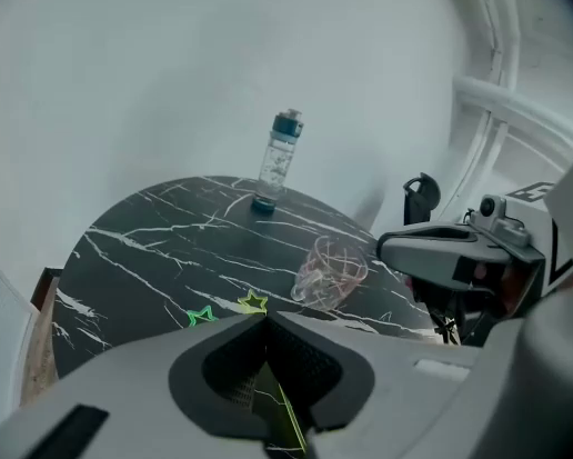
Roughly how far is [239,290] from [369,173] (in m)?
1.16

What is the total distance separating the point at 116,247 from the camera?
19.4 cm

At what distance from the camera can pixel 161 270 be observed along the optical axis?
206 millimetres

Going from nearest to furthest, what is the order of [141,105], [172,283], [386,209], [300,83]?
1. [172,283]
2. [141,105]
3. [300,83]
4. [386,209]

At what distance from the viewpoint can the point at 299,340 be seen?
0.230 ft

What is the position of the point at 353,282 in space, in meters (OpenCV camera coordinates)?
(0.096, 0.076, 0.230)

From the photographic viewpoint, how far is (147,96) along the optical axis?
1.100 ft

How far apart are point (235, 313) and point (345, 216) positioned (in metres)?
0.56

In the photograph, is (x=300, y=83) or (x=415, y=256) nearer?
(x=415, y=256)

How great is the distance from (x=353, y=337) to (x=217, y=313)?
0.612 feet

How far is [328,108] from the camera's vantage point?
0.68m

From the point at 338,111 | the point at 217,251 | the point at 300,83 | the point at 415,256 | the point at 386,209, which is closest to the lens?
the point at 415,256

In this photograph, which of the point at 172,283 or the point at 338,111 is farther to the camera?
the point at 338,111

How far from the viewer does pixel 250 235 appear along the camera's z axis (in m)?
0.35

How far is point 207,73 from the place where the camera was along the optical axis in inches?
15.67

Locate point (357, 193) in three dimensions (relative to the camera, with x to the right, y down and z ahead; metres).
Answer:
(0.504, -0.250, 1.152)

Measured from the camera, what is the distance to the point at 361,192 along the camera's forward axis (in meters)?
1.17

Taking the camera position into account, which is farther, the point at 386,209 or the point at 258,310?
the point at 386,209

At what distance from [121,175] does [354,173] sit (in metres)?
1.21

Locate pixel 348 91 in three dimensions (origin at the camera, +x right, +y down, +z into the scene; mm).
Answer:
(316, -660, 662)

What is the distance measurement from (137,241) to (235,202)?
0.881 ft

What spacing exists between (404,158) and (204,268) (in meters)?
1.54

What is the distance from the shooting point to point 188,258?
244 millimetres
